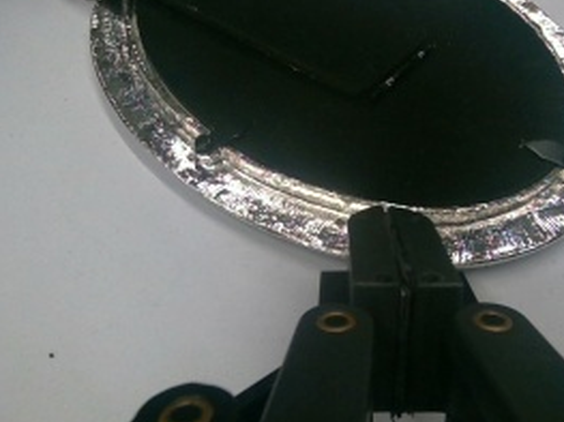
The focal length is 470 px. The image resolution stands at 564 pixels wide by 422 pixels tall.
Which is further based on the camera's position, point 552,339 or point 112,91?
point 112,91

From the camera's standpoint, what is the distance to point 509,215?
0.095 meters

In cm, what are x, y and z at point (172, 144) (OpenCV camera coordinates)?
(-2.5, -1.6, 11.5)

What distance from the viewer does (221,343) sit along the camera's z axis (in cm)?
10.8

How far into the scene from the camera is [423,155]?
10.6 cm

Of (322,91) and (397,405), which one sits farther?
(322,91)

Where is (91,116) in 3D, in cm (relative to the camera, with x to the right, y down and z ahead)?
(-5.6, -2.8, 14.8)

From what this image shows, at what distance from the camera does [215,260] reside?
4.69 inches

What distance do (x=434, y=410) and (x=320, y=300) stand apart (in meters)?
0.025

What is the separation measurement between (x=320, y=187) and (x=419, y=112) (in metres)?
0.036

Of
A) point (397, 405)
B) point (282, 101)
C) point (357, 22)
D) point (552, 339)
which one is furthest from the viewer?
point (357, 22)

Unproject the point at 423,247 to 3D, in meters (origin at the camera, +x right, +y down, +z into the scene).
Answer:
(0.025, 0.006, 0.079)

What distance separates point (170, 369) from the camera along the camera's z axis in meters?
0.107

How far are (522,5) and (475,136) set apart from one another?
0.237 ft

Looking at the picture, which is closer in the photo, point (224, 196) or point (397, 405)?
point (397, 405)

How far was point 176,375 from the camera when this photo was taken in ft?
0.347

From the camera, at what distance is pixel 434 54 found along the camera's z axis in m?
0.132

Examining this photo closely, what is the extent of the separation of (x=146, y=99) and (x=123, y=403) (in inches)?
2.90

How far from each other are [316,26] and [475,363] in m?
0.114

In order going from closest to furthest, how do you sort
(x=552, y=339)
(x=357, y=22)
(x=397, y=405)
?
(x=397, y=405) → (x=552, y=339) → (x=357, y=22)

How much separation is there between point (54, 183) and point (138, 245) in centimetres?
3.3

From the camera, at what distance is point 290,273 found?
10.6 centimetres

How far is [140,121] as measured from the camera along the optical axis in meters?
0.123
